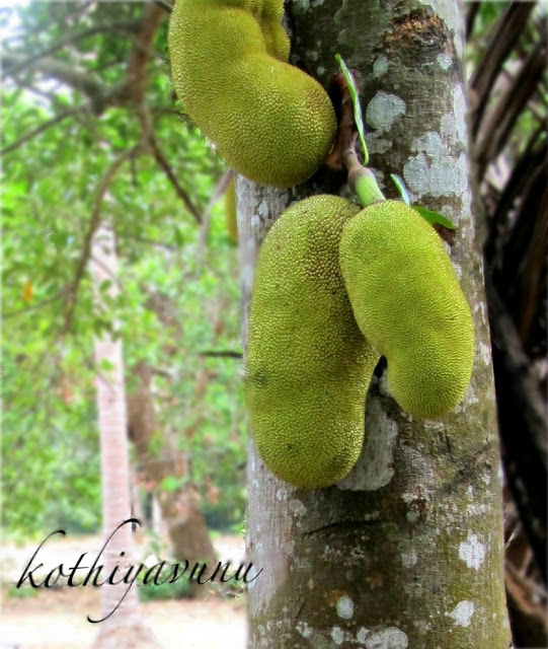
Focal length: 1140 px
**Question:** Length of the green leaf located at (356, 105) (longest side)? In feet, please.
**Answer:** Approximately 0.5 feet

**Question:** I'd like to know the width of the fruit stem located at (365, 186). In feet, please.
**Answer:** Approximately 0.1 feet

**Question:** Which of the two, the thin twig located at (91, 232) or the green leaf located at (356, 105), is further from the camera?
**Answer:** The thin twig

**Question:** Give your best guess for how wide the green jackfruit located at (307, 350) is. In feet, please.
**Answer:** Approximately 0.5 feet

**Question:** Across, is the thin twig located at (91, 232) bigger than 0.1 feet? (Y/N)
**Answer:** N

